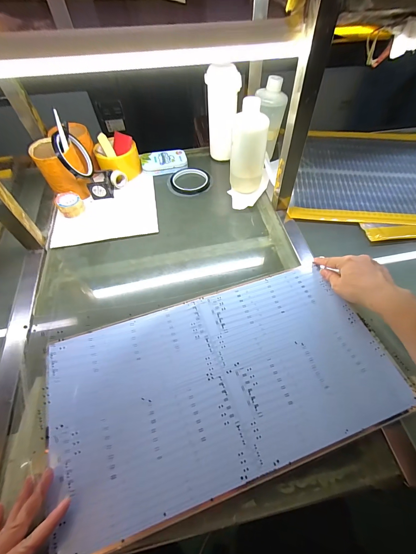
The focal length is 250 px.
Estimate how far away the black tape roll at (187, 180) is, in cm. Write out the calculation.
Edge pixels: (170, 181), (210, 181)
Actual span ~ 9.4 cm
Span in the image = 210 - 170 = 40 px
Depth = focal length * actual span / span in the image = 250 * 9.4 / 40 = 58.8 cm
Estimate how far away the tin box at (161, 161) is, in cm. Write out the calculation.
Edge pixels: (141, 165), (187, 159)
Actual span ~ 11.3 cm
Span in the image = sqrt((187 - 141)**2 + (165 - 159)**2) = 46 px
Depth = focal length * actual span / span in the image = 250 * 11.3 / 46 = 61.4 cm
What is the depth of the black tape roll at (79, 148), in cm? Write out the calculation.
Edge pixels: (55, 131), (91, 178)
Actual span ~ 11.9 cm
Span in the image = sqrt((91 - 55)**2 + (178 - 131)**2) = 59 px
Depth = focal length * actual span / span in the image = 250 * 11.9 / 59 = 50.4 cm
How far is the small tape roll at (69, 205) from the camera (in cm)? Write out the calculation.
Edge pixels: (55, 205), (84, 205)
Actual span ~ 6.0 cm
Span in the image = 84 - 55 = 29 px
Depth = focal length * actual span / span in the image = 250 * 6.0 / 29 = 51.7 cm
